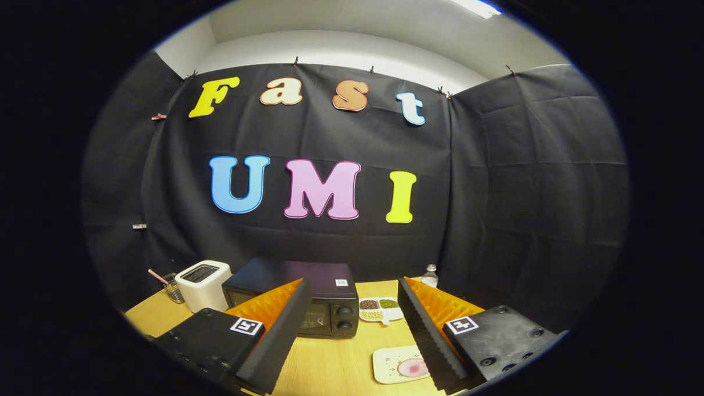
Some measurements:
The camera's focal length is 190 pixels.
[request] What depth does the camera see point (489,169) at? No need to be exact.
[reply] Somewhere near 0.82 m.
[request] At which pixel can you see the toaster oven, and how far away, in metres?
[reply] (325,311), 0.34 m
